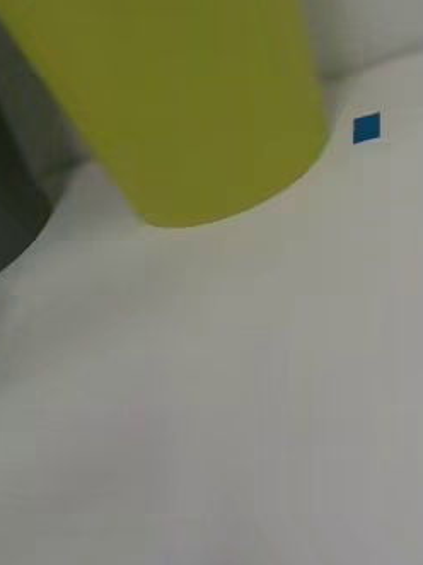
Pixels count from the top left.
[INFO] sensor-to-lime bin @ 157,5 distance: 36cm
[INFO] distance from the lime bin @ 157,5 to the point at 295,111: 12cm
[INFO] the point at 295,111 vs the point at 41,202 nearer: the point at 295,111
